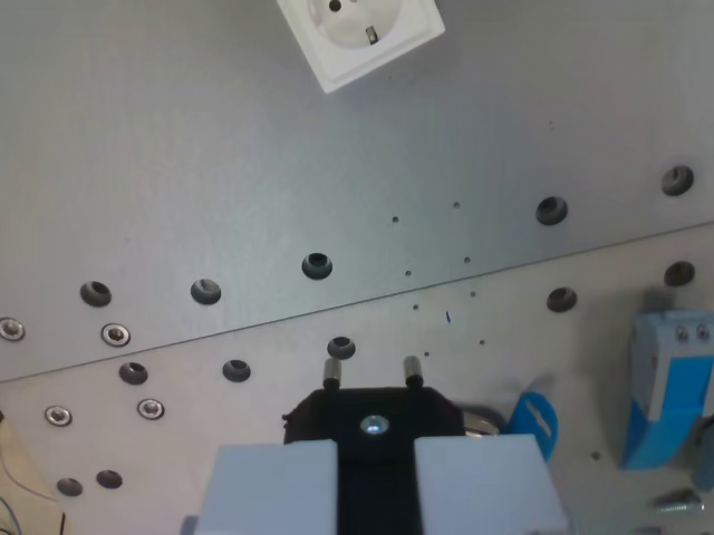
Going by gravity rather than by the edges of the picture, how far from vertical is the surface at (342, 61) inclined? roughly 88 deg
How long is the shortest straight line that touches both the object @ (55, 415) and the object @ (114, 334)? roughly 64 millimeters
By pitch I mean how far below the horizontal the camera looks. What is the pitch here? roughly 63 deg
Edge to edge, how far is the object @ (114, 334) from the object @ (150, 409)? roughly 45 millimeters
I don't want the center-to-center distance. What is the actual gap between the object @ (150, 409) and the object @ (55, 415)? roughly 44 millimeters
